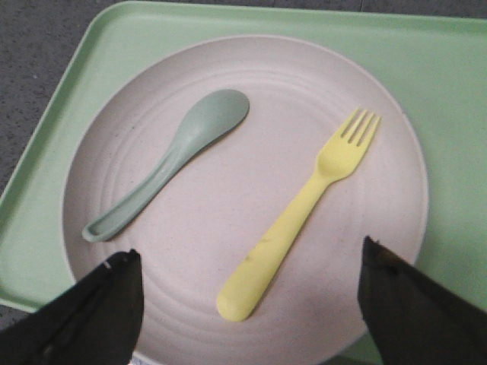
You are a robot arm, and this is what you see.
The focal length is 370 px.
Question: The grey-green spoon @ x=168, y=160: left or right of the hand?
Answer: Left

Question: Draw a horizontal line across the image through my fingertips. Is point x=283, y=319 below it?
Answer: Yes

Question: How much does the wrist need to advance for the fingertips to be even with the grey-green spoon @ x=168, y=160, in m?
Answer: 0.156 m

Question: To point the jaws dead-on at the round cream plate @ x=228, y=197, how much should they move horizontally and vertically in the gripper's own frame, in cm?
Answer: Left by 1.3 cm; down by 3.4 cm

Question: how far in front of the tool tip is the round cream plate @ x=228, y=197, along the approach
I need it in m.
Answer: 0.136 m

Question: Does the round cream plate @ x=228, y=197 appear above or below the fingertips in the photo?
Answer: Above

